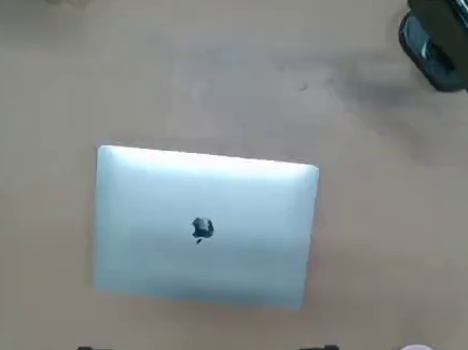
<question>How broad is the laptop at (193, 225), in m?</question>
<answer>~0.205 metres</answer>
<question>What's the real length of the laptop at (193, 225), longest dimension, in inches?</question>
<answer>~11.9 inches</answer>
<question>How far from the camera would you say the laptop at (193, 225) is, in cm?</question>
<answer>~58.5 centimetres</answer>
